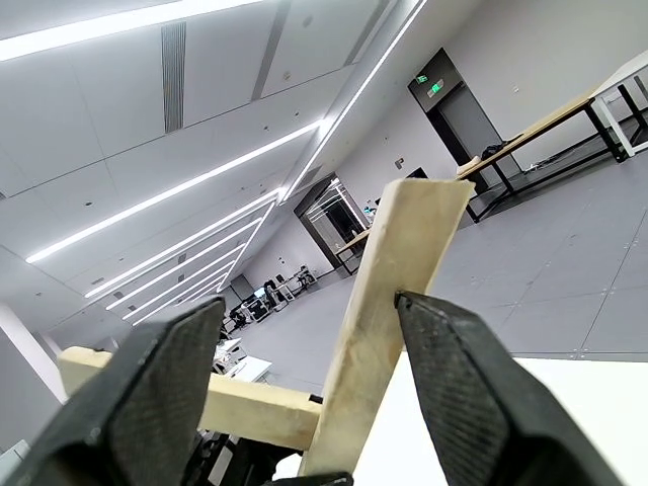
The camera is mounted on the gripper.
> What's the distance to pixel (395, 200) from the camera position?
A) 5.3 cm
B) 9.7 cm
B) 9.7 cm
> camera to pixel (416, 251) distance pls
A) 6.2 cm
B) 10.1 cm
B) 10.1 cm
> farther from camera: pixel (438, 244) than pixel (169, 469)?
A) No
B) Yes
B) Yes
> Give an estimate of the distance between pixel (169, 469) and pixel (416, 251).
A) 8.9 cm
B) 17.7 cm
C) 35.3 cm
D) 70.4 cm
A) 8.9 cm
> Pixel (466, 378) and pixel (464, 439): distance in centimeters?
1.3 cm
